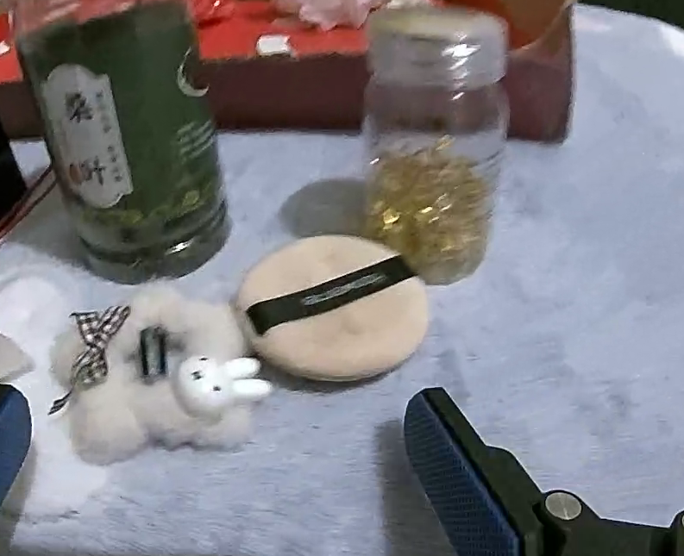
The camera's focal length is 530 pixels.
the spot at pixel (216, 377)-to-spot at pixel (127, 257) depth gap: 4 centimetres
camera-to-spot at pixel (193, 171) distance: 16 centimetres
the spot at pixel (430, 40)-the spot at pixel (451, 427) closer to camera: The spot at pixel (451, 427)
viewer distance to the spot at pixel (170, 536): 11 centimetres
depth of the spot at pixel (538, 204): 20 centimetres
